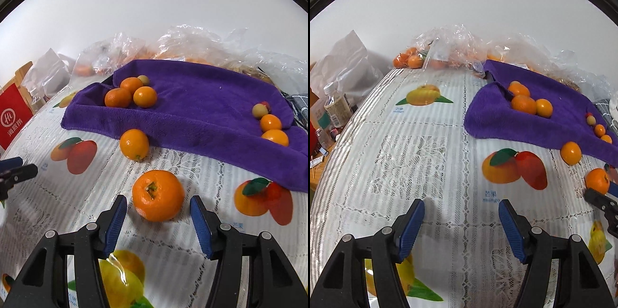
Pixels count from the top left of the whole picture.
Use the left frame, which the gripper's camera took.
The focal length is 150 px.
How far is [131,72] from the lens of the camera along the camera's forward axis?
274mm

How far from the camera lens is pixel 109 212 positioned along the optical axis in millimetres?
89

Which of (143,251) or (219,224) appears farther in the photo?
(143,251)

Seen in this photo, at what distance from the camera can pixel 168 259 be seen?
0.310 ft

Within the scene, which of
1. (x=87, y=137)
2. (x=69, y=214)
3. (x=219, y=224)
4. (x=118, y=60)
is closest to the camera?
(x=219, y=224)

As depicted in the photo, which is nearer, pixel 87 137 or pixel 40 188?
pixel 40 188

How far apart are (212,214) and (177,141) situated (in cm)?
8.7

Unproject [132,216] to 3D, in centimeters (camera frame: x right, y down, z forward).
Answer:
(-1.9, 5.6, 12.1)

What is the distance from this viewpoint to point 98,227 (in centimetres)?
7.2

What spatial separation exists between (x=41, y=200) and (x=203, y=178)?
19.2 centimetres

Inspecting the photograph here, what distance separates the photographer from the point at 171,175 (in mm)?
110

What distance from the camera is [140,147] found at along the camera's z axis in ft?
0.466

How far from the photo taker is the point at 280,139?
0.411ft

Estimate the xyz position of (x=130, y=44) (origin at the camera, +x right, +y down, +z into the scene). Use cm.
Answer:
(-6.3, -29.1, 30.5)

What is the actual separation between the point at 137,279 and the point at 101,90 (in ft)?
0.841

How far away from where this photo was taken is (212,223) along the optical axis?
0.078 meters

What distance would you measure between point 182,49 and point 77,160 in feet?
1.099
